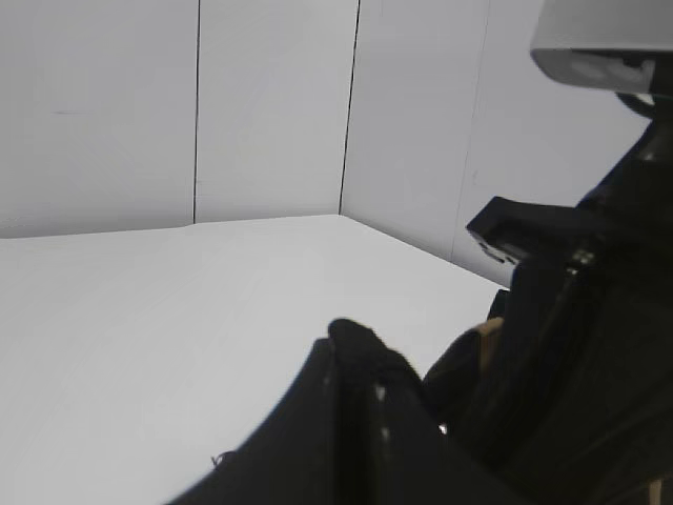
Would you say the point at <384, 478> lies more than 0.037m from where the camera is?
yes
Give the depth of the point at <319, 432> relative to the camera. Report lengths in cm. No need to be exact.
From the lens, the point at <319, 432> is about 8cm away.
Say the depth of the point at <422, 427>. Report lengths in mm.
The estimated depth of the point at <422, 427> from the camera is 77mm.
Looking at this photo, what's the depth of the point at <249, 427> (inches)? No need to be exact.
The distance from the camera to the point at <249, 427> is 15in.
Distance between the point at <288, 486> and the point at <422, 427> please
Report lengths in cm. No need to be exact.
distance from the point at <288, 486> to the point at <422, 427> is roughly 2cm
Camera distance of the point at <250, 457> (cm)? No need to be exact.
Along the camera's viewing axis, the point at <250, 457> is 7cm out.
